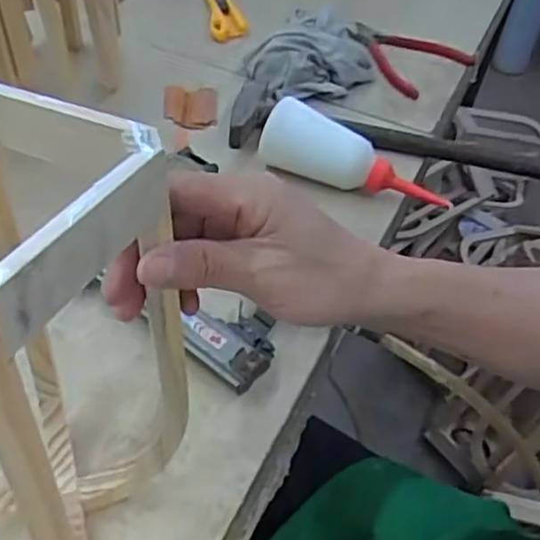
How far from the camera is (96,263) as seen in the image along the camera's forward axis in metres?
0.25

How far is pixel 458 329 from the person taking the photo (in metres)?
0.35

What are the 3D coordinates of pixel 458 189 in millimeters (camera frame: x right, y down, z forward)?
(397, -169, 1445)

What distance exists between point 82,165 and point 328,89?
451 millimetres

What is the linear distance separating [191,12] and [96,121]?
58.1cm

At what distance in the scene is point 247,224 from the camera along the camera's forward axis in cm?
30.1

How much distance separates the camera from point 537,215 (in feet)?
5.08

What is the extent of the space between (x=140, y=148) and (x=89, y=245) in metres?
0.05

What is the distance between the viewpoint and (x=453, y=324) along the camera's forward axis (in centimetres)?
35.1

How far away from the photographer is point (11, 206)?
345 millimetres

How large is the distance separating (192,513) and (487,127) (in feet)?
4.21

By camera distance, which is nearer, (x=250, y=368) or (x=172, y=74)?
(x=250, y=368)

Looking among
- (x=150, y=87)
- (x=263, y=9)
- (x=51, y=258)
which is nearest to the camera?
(x=51, y=258)

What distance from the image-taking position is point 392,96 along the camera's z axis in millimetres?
732

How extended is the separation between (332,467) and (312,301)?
1.079 feet

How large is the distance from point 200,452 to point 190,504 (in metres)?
0.04

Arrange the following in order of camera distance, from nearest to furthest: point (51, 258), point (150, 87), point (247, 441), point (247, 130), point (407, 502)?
point (51, 258), point (247, 441), point (407, 502), point (247, 130), point (150, 87)

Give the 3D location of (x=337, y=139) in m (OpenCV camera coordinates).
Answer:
(0.063, -0.121, 0.630)

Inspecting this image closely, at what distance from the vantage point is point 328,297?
308mm

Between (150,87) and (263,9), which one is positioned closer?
(150,87)

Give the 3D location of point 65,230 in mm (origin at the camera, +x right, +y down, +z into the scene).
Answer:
(-70, -13, 229)

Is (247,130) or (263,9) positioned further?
(263,9)

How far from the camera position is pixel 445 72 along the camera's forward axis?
2.488 feet
